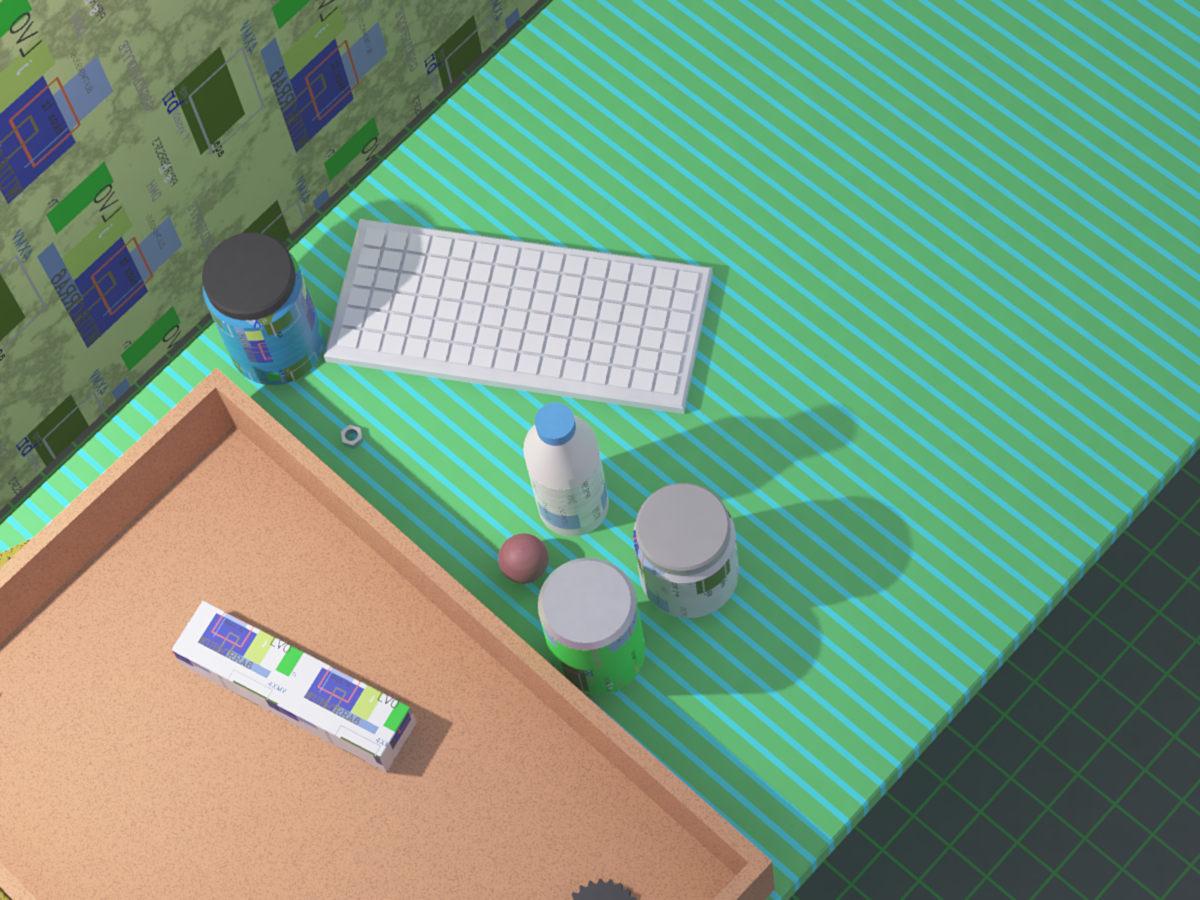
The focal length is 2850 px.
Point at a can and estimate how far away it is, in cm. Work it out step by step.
Pixel: (592, 625)
Edges: (546, 638), (639, 615)
Span in the image = √((639 - 546)² + (638 - 615)²) = 96 px
Real span ≈ 7.1 cm
Depth = focal length × real span / span in the image = 2850 × 7.1 / 96 = 210.8 cm
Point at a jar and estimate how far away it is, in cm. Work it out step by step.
Pixel: (262, 308)
Edges: (217, 328), (307, 288)
Span in the image = √((307 - 217)² + (328 - 288)²) = 98 px
Real span ≈ 7.8 cm
Depth = focal length × real span / span in the image = 2850 × 7.8 / 98 = 226.8 cm
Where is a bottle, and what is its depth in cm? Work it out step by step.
Pixel: (566, 471)
Edges: (530, 478), (600, 460)
Span in the image = √((600 - 530)² + (478 - 460)²) = 72 px
Real span ≈ 5.6 cm
Depth = focal length × real span / span in the image = 2850 × 5.6 / 72 = 221.7 cm
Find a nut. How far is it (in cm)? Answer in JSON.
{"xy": [354, 442], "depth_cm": 231.1}
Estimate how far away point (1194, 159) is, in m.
2.365
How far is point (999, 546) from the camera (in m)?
2.238
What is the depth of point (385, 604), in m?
2.254
